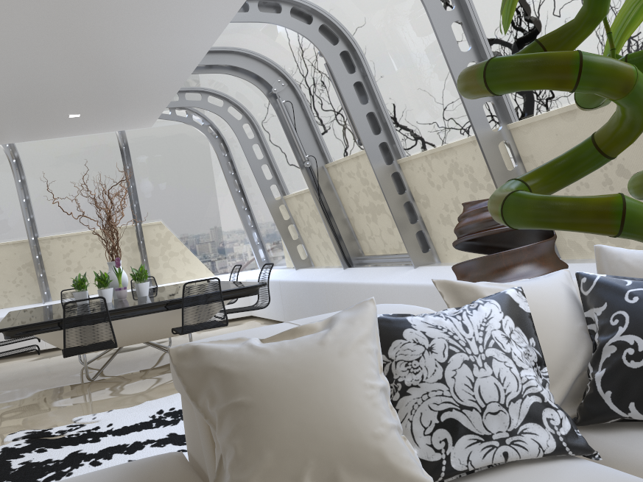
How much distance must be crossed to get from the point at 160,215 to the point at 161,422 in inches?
237

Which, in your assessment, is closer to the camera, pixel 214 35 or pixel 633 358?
pixel 633 358

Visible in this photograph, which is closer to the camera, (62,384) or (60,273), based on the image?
(62,384)

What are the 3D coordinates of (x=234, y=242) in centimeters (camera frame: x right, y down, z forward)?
(-141, 2, 1060)

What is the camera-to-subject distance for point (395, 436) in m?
1.64

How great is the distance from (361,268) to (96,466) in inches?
151

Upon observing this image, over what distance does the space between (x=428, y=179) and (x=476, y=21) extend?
60.9 inches

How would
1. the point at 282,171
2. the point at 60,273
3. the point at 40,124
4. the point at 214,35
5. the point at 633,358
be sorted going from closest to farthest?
the point at 633,358, the point at 214,35, the point at 40,124, the point at 282,171, the point at 60,273

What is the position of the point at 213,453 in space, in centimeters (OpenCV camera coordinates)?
(-32, 62, 191)

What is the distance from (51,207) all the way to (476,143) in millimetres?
7241

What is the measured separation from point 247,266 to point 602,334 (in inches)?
354

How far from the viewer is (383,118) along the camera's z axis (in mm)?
5951

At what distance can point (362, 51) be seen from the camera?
5813 mm

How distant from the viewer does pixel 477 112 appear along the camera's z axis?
4515 millimetres

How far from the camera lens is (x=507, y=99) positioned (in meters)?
4.55

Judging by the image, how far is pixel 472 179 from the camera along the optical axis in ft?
16.9

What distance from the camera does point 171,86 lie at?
676 cm

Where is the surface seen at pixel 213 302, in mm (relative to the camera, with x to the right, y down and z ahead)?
(-1089, 627, 6624)

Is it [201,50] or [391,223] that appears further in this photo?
[391,223]

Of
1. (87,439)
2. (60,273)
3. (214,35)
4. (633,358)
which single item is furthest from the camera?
(60,273)

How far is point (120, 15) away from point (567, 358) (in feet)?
12.8

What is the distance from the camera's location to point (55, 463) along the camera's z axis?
4.01 metres

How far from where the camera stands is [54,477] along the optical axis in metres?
3.74
